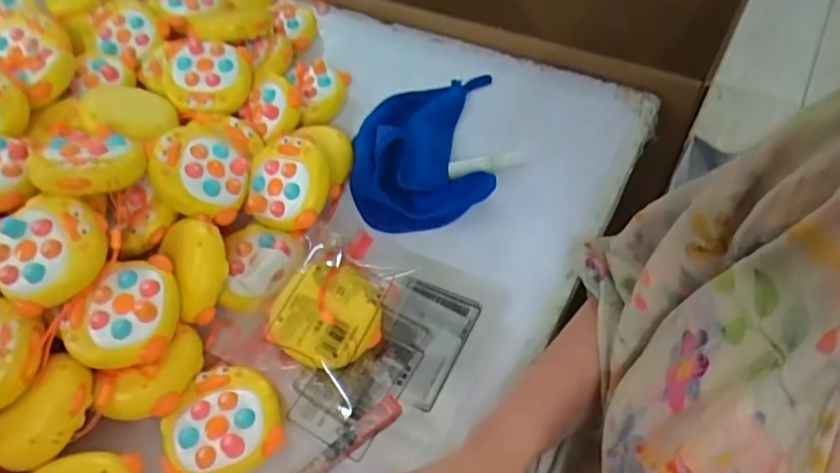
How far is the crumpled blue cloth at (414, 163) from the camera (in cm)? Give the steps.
Edges: (420, 90), (420, 231)
Physical size ~ 14.1 cm
Size in pixels = 231 - 90 = 141 px
Focal length ~ 580 px
Distance from the camera = focal length * physical size / size in pixels = 580 * 14.1 / 141 = 58.0 cm
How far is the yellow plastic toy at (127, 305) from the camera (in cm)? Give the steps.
Edges: (62, 321), (179, 321)
Physical size ~ 9.1 cm
Size in pixels = 179 - 62 = 117 px
Distance from the camera = focal length * physical size / size in pixels = 580 * 9.1 / 117 = 45.1 cm
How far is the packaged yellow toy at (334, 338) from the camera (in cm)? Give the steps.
Edges: (319, 243), (346, 419)
Physical size ~ 14.6 cm
Size in pixels = sqrt((346 - 319)**2 + (419 - 243)**2) = 178 px
Distance from the camera = focal length * physical size / size in pixels = 580 * 14.6 / 178 = 47.6 cm
